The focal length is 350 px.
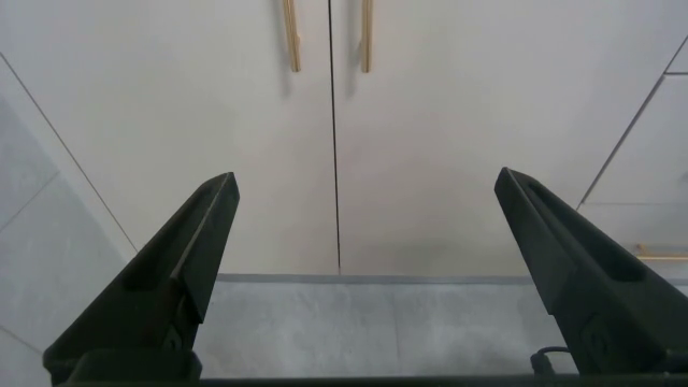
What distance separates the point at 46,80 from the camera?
0.387m

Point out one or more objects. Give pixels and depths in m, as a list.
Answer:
- cupboard doors (215, 128): 0.422 m

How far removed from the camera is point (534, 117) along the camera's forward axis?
0.416 metres

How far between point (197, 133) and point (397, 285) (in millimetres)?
497

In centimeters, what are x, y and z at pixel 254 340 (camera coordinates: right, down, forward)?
(-17.0, 26.6, 65.4)

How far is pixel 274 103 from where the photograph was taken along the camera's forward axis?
39.9 centimetres

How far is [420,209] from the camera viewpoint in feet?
1.698

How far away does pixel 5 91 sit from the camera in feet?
1.279

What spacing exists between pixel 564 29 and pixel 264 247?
48.7cm

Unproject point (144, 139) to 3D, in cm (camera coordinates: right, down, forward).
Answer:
(-25.0, -7.4, 43.5)

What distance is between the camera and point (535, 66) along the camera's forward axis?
373mm

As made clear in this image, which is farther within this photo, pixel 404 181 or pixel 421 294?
pixel 421 294

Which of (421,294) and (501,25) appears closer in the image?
(501,25)

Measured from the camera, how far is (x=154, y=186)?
1.604 ft

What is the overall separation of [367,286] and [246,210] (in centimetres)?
33.0

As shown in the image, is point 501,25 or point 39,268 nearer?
point 501,25

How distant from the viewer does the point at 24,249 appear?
0.445 metres

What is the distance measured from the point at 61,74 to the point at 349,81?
0.320 meters
